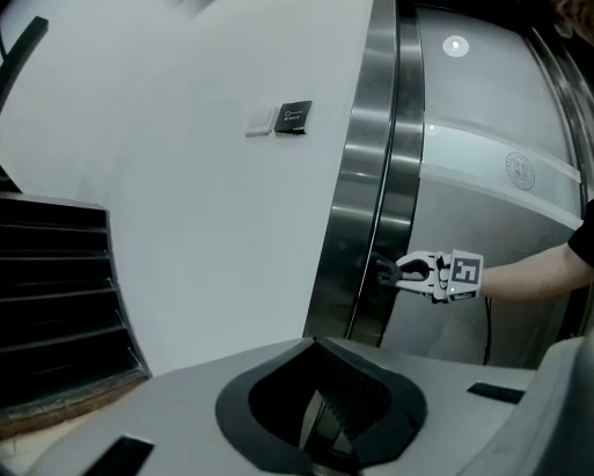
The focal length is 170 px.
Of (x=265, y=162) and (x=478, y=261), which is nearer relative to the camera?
(x=478, y=261)

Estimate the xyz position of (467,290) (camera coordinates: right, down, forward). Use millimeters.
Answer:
(303, 93, 220)

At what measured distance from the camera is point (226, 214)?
18.24 inches

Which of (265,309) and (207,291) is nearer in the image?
(265,309)

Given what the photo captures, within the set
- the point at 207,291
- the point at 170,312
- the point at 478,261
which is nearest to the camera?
the point at 478,261

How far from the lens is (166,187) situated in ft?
2.194

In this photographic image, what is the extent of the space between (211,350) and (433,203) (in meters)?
0.765

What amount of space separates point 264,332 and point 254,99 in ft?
2.194

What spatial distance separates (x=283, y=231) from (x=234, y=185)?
206mm

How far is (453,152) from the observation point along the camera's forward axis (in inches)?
13.90

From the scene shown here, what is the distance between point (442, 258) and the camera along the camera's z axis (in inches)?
10.73

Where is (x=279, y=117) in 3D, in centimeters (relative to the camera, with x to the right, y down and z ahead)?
(-5.2, -31.5, 41.1)

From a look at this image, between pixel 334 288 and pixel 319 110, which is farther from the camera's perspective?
pixel 319 110

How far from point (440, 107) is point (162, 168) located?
1.142m

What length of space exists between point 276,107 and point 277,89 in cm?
7.6

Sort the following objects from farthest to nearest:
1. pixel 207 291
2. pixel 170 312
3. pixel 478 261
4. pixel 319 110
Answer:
pixel 170 312, pixel 207 291, pixel 319 110, pixel 478 261

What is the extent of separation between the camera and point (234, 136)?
19.14 inches

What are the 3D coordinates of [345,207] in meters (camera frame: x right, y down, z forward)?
(0.085, -0.054, 0.296)

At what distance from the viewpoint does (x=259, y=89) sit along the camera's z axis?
1.534ft

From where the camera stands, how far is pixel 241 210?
17.30 inches

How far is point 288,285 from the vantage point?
0.361 m

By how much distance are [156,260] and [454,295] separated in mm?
994

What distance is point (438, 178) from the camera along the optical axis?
37.0cm
